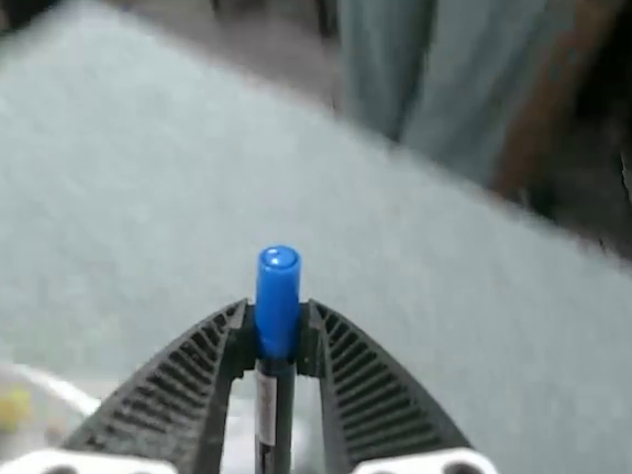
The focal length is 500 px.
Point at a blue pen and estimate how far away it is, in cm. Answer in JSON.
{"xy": [276, 311], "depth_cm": 12.7}
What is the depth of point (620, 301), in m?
0.415
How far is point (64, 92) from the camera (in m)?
0.546
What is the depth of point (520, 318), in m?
0.406
